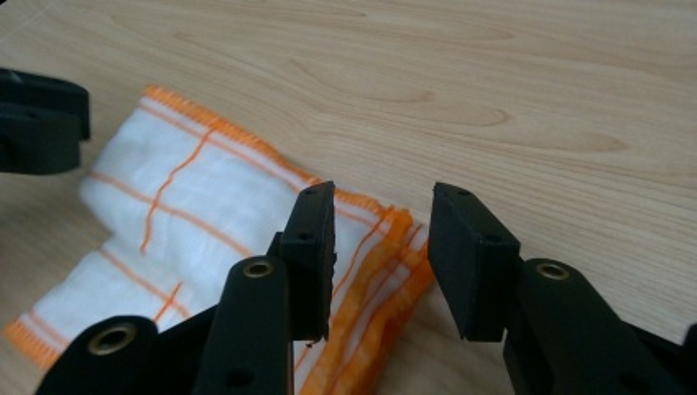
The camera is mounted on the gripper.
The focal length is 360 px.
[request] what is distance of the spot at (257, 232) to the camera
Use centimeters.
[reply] 14.7 cm.
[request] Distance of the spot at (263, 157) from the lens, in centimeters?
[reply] 17.2 cm.
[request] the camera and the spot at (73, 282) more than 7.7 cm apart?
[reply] Yep.
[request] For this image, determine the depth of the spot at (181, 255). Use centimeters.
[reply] 15.0 cm.
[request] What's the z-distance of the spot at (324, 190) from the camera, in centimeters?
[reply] 10.3 cm.
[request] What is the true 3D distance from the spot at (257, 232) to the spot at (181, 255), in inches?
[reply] 1.4 in.
